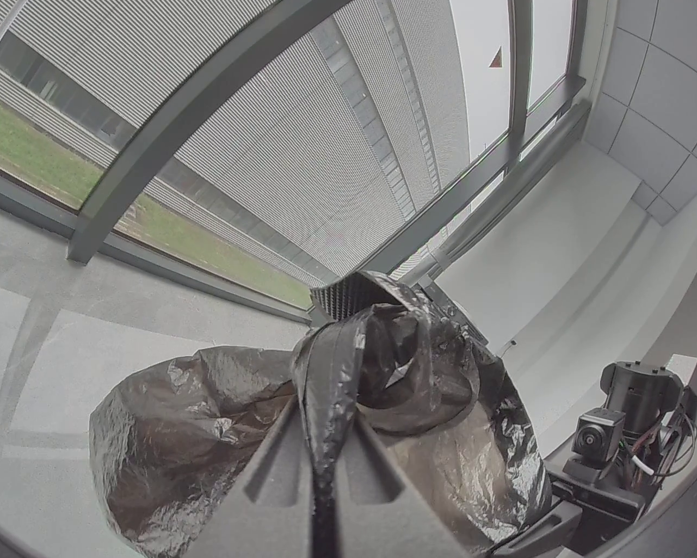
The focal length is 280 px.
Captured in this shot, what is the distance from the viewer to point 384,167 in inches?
47.53

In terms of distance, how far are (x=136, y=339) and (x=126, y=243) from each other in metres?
0.32

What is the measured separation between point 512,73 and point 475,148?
1.622 feet

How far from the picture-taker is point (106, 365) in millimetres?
490

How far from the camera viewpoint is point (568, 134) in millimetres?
1753

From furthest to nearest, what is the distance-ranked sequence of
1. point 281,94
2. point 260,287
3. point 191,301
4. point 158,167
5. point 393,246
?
point 393,246 > point 260,287 > point 191,301 > point 281,94 > point 158,167

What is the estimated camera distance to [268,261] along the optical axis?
122.8 cm

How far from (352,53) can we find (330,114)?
21.3cm

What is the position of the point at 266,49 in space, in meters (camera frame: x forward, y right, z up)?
(0.502, -0.178, 0.522)

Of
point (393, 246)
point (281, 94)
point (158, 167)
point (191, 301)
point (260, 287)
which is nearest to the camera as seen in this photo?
point (158, 167)

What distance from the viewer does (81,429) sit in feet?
1.18

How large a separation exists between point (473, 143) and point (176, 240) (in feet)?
5.39

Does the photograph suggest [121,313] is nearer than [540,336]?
Yes

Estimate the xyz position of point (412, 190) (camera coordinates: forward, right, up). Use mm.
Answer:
(1487, 355, 477)

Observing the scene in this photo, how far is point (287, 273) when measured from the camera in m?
1.38

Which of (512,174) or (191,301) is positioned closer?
(191,301)

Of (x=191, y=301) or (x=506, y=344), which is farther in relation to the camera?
(x=506, y=344)

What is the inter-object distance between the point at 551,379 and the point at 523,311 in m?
0.59

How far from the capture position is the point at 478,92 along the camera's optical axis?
3.872ft

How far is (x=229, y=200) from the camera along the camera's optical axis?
2.840 feet

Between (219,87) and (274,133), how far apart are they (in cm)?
27.4

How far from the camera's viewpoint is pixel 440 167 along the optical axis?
1.48 meters

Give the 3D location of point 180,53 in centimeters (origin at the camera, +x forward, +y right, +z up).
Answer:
(46.6, -39.0, 53.1)
